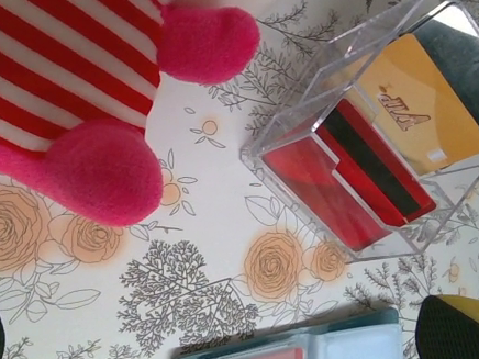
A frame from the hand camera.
Measure the gap from the fingertips to the plush doll at pixel column 65, row 40.
9.7 cm
Check: the credit cards at pixel column 416, row 111 lies to the left of the end effector?
Nope
depth of the credit cards at pixel column 416, row 111
23.5 cm
